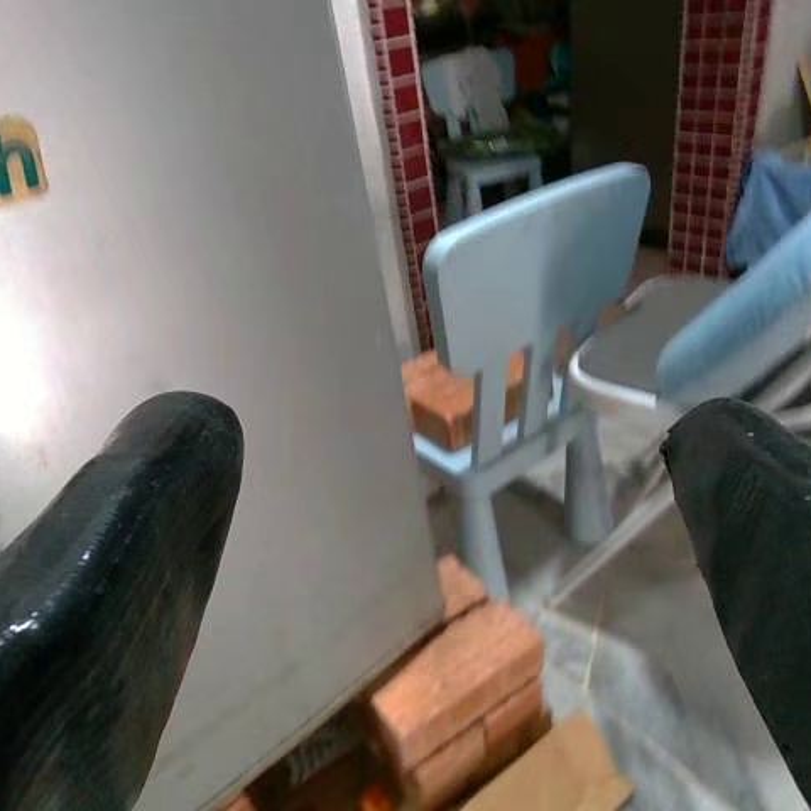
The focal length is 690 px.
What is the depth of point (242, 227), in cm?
51.4
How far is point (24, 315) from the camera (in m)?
0.431
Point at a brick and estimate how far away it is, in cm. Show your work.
Pixel: (487, 654)
Opposite edges: (382, 733), (530, 623)
Span in pixels = sqrt((530 - 382)^2 + (733 - 623)^2) = 184 px
Actual span: about 21.7 cm
Depth = focal length * actual span / span in pixels = 690 * 21.7 / 184 = 81.4 cm
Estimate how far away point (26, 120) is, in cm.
40.1
